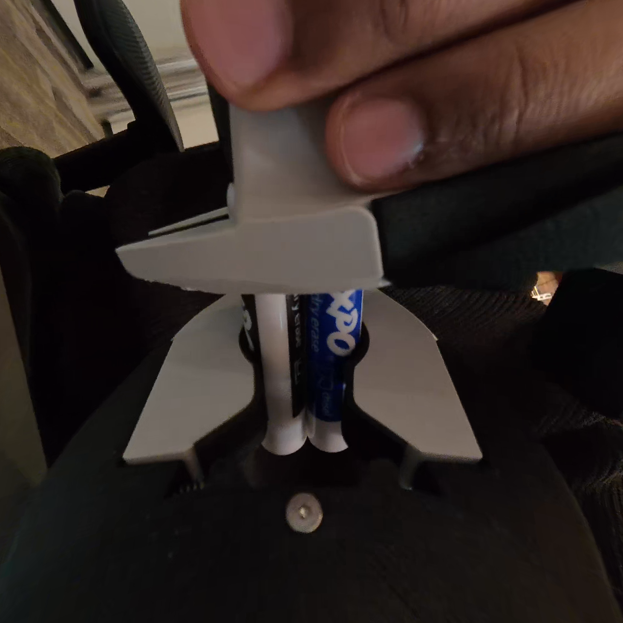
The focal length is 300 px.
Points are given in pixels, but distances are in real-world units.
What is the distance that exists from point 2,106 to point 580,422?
6.695ft

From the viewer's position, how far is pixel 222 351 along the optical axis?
0.290 ft

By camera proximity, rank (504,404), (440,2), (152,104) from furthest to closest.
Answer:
(152,104)
(504,404)
(440,2)

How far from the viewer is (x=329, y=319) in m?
0.087

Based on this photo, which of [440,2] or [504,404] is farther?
[504,404]

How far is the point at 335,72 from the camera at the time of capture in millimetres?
40

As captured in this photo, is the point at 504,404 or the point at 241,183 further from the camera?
the point at 504,404

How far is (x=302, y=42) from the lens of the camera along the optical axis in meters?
0.037

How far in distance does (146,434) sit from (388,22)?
0.270ft

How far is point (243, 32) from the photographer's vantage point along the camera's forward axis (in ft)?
0.120

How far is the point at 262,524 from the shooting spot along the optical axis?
4.9 cm

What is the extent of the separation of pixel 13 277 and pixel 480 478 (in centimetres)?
23.6

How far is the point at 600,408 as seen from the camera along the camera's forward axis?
0.106 meters

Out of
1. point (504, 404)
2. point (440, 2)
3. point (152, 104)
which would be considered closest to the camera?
point (440, 2)

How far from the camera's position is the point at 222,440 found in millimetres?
67

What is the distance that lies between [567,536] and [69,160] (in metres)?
0.461

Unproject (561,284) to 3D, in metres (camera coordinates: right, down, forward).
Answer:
(0.100, -0.011, 0.122)

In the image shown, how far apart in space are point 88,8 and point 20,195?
0.131 metres

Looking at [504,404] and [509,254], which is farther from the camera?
[504,404]

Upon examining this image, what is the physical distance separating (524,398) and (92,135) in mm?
2861

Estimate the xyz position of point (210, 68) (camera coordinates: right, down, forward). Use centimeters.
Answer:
(-1.3, -3.2, 3.9)

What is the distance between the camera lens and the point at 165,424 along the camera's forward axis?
68mm

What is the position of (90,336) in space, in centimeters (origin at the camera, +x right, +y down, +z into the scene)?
(-13.5, 1.5, 18.5)
